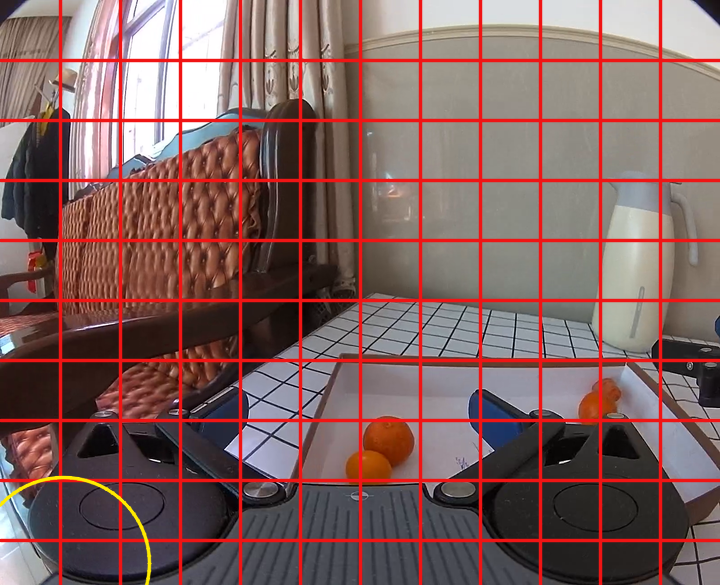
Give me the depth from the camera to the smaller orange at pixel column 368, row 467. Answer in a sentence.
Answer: Seen from the camera, the smaller orange at pixel column 368, row 467 lies at a depth of 213 millimeters.
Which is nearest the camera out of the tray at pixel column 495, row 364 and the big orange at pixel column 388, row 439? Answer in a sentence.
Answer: Of the tray at pixel column 495, row 364 and the big orange at pixel column 388, row 439, nearest the camera position is the big orange.
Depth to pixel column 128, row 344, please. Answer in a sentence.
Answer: The distance between the lens and pixel column 128, row 344 is 283 millimeters.
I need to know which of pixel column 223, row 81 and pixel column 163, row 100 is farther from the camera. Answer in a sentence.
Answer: Of pixel column 223, row 81 and pixel column 163, row 100, the one with the larger depth is pixel column 163, row 100.
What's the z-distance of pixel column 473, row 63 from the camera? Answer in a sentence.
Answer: The distance between the lens and pixel column 473, row 63 is 485 millimeters.
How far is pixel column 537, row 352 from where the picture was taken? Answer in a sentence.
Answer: From the lens, pixel column 537, row 352 is about 418 millimeters away.
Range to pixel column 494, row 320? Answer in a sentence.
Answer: The range from the camera to pixel column 494, row 320 is 537 millimeters.
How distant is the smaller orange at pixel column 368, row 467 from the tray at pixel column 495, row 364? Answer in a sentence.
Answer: The distance separating the tray at pixel column 495, row 364 and the smaller orange at pixel column 368, row 467 is roughly 170 millimeters.
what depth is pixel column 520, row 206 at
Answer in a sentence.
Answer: In this image, the depth of pixel column 520, row 206 is roughly 540 millimeters.
